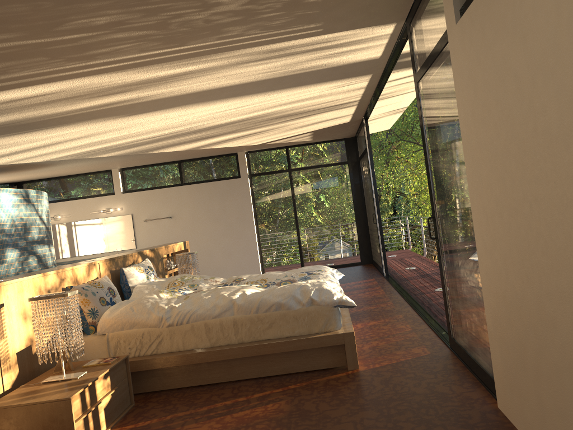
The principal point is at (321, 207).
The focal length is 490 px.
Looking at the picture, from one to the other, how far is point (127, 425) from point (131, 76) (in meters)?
2.19

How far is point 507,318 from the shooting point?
2277 millimetres

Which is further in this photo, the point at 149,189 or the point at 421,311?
the point at 149,189

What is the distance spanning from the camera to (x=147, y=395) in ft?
11.7

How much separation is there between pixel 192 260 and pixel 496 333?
4.29m

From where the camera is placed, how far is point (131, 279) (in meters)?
4.57

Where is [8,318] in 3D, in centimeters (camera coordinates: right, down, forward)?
(-192, 68, 303)

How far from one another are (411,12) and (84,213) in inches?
319

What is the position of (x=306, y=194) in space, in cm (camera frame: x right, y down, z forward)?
(-29, -25, 963)

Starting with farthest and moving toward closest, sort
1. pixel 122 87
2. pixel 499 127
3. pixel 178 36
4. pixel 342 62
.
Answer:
pixel 342 62 > pixel 122 87 > pixel 178 36 > pixel 499 127

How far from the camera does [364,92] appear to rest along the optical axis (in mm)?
5807

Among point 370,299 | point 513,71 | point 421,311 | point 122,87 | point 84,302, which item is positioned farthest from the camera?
point 370,299

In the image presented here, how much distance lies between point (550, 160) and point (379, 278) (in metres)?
6.07

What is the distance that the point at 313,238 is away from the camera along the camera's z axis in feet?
31.6

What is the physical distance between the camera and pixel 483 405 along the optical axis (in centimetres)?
265

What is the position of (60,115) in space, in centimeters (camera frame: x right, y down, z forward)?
(-187, -66, 355)

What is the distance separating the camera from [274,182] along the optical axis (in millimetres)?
9640

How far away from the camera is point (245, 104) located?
15.6 feet

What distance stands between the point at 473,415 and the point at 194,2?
8.32 ft

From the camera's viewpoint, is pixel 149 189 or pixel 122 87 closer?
pixel 122 87

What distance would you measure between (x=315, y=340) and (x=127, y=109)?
7.48 ft

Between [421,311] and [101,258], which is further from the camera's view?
[421,311]

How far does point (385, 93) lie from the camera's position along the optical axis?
6.29m
